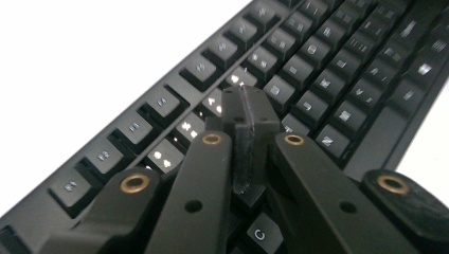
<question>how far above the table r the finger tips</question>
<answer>3.1 centimetres</answer>
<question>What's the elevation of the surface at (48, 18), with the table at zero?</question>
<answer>0.0 centimetres</answer>
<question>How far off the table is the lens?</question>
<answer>12.8 centimetres</answer>
